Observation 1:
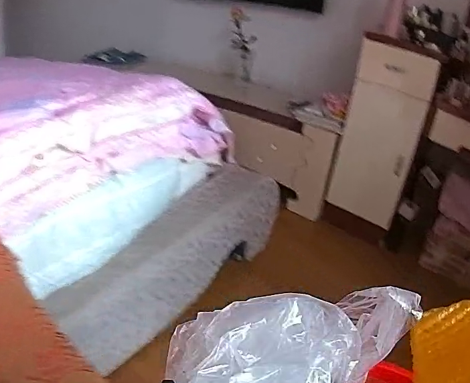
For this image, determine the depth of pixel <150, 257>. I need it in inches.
36.4 in

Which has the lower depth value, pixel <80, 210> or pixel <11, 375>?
Pixel <11, 375>

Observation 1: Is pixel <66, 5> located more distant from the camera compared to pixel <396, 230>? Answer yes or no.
Yes

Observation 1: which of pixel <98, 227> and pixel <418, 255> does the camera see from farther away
Pixel <418, 255>

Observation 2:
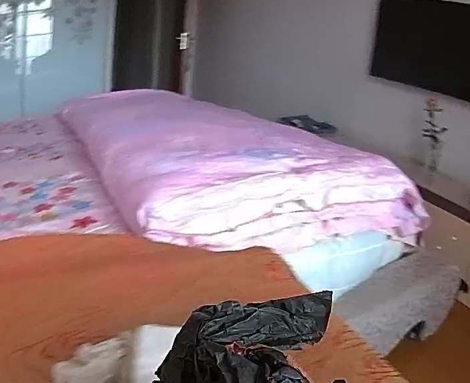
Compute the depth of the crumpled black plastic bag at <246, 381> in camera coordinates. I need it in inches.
3.9 in

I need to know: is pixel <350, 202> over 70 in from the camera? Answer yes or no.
No

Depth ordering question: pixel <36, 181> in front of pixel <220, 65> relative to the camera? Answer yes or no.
Yes

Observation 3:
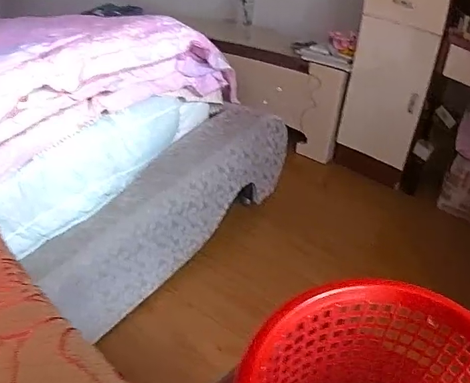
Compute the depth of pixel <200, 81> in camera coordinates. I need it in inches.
41.4 in

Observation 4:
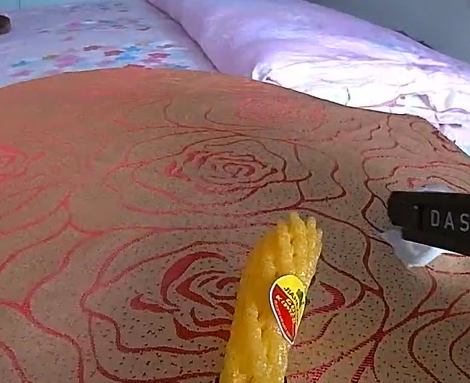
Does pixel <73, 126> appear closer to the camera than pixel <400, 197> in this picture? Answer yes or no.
No

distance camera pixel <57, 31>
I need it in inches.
50.2 in

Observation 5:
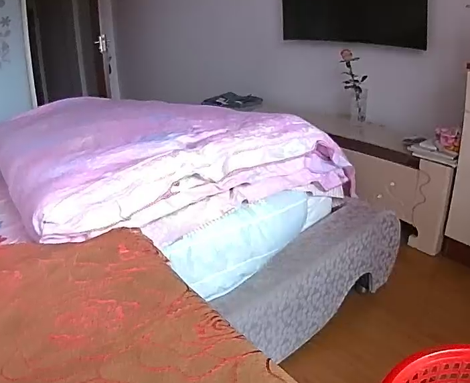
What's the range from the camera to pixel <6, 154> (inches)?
45.6 in

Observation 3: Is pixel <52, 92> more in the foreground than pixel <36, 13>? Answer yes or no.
Yes

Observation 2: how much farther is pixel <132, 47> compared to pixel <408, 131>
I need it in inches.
65.1 in

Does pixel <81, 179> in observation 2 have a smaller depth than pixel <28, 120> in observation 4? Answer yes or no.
No

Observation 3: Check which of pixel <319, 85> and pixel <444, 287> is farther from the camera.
Pixel <319, 85>

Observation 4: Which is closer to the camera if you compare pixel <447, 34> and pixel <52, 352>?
Pixel <52, 352>

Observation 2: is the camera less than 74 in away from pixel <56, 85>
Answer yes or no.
No

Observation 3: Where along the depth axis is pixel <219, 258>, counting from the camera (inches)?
43.0 in

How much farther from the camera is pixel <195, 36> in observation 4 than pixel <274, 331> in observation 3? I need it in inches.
30.0 in

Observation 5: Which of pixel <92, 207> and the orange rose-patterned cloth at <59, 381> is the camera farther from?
Pixel <92, 207>

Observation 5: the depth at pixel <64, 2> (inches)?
141.6 in

